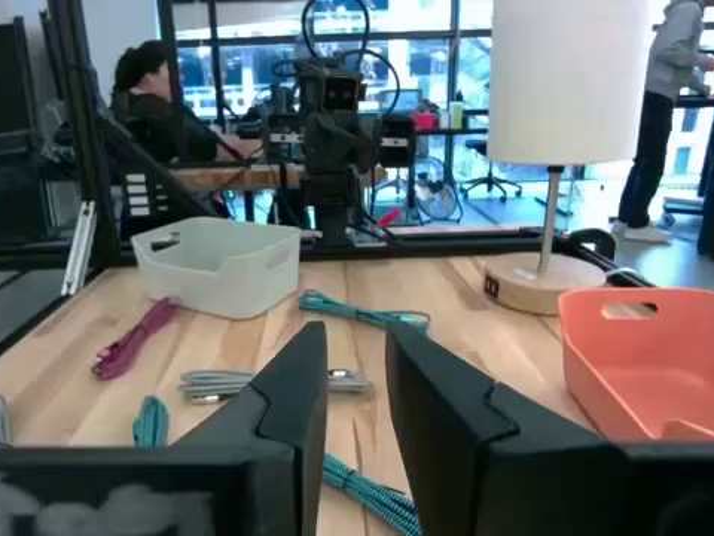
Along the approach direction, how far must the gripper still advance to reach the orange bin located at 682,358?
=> around 26.4 cm
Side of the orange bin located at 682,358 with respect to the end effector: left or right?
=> right
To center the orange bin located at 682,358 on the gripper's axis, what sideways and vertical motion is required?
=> 30.1 cm right, 16.5 cm down
